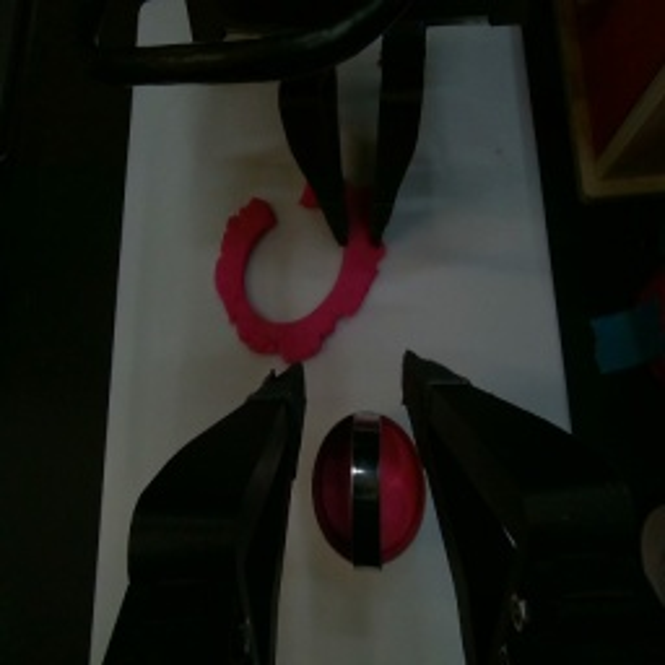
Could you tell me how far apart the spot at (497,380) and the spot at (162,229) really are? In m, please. Best guess: 0.220 metres.
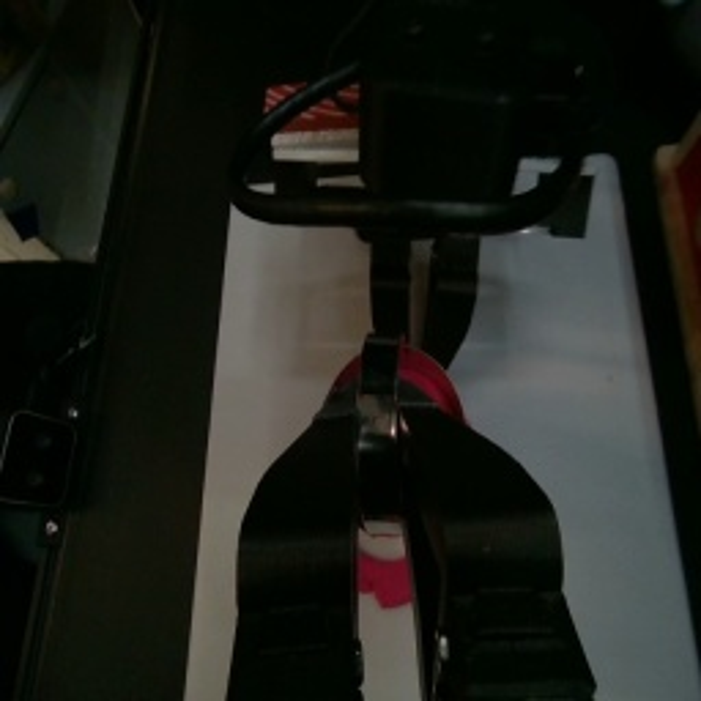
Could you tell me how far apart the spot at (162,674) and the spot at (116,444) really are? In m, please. Best guess: 0.109 metres.
